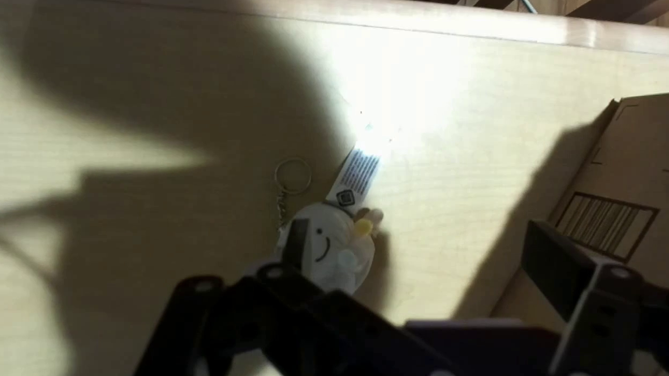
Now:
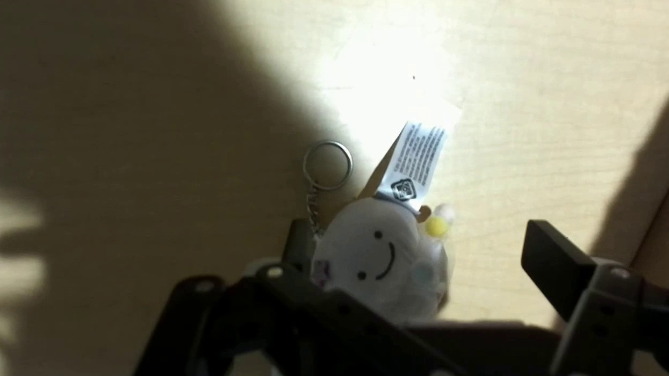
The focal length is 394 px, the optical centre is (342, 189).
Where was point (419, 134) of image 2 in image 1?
[363, 155]
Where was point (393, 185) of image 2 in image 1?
[337, 194]
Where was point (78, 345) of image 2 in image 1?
[109, 297]
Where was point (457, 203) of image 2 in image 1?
[391, 207]
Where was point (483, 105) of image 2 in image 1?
[414, 134]
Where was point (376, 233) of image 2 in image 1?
[318, 230]
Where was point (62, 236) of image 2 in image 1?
[98, 219]
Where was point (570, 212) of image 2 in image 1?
[479, 217]
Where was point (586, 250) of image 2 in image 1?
[490, 245]
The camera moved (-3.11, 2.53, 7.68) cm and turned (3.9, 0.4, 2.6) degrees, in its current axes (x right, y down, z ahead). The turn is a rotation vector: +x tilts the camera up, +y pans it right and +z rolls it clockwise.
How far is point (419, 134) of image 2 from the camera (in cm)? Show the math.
In image 1: (363, 155)
Lens distortion: small
Without the rotation = (363, 155) rotated by (-3.9, -0.4, -2.6) degrees = (359, 181)
Shift in x = 359 - 419 = -60 px
Pixels from centre = 359 - 342 = 17 px
Depth = (focal length * move right - pixels from centre * move ahead) / shift = (394 * (-3.11) - 17 * 7.68) / (-60) = (-1225.34 - 130.56) / (-60) = -1355.9 / (-60) = 22.6 cm
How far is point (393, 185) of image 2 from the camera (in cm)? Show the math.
In image 1: (337, 194)
Lens distortion: small
Without the rotation = (337, 194) rotated by (-3.9, -0.4, -2.6) degrees = (335, 221)
Shift in x = 335 - 393 = -58 px
Pixels from centre = 335 - 342 = -7 px
Depth = (focal length * move right - pixels from centre * move ahead) / shift = (394 * (-3.11) - (-7) * 7.68) / (-58) = (-1225.34 - (-53.76)) / (-58) = -1171.58 / (-58) = 20.2 cm
